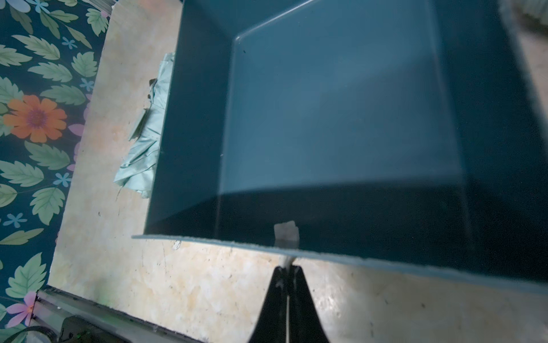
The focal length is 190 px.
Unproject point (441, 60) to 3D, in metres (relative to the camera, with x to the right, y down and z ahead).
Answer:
(0.092, -0.057, 0.110)

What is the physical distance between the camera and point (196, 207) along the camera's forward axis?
155 millimetres

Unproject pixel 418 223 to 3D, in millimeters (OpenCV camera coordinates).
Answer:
(74, 28, 103)

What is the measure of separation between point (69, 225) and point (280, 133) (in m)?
0.530

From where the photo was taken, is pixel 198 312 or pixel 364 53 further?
pixel 198 312

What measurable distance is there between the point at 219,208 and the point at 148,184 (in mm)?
68

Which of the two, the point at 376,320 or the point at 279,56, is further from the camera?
the point at 279,56

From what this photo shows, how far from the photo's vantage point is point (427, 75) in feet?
0.369

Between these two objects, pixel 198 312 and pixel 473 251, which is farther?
pixel 198 312

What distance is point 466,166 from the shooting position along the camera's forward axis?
0.096 meters

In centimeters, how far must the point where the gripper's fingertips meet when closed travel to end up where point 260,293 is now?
6.8

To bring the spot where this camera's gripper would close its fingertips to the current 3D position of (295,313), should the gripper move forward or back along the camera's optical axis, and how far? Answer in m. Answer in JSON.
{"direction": "back", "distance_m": 0.031}

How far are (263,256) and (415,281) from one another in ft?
0.324

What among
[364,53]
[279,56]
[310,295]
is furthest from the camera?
[279,56]

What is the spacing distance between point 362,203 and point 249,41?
177 millimetres

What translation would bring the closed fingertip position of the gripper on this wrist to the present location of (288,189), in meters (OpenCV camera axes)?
(0.005, -0.035, 0.046)

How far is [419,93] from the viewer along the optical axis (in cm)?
11.3

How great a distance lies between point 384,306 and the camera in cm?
10.8

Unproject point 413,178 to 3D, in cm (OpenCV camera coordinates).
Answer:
(7.4, 0.6, 10.7)

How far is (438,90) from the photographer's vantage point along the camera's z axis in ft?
0.355

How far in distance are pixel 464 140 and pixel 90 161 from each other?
59.8 cm

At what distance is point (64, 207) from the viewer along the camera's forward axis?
1.547 ft

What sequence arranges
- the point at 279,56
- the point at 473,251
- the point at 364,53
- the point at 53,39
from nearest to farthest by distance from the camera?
the point at 473,251
the point at 364,53
the point at 279,56
the point at 53,39

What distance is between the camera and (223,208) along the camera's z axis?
174 millimetres

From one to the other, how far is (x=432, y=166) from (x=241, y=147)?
0.135m

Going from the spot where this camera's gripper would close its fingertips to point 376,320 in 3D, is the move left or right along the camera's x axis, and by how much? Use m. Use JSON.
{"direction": "right", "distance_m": 0.053}

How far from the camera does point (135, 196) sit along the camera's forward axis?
0.927 ft
